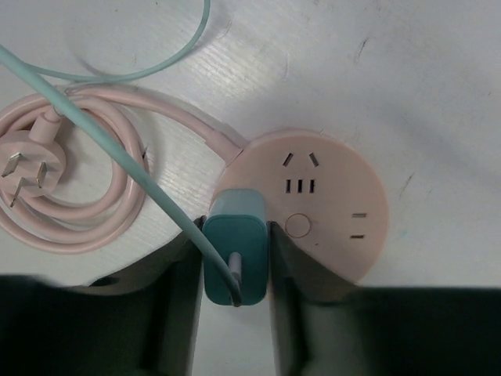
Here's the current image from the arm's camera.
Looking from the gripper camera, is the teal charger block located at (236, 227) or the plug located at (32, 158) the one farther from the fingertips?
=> the plug
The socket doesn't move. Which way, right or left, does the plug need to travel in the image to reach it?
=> right
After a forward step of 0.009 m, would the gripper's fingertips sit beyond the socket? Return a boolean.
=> false
